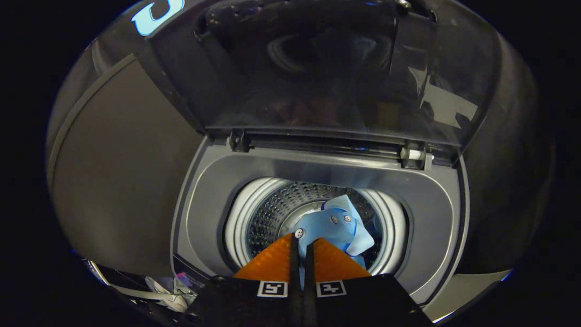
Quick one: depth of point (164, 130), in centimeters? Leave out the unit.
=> 21.3
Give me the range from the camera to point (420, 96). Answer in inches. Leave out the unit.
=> 4.8
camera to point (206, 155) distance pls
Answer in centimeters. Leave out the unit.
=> 28.2
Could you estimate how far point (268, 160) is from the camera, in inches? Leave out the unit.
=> 9.9
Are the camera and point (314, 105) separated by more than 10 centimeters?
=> Yes
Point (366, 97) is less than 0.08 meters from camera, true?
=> No
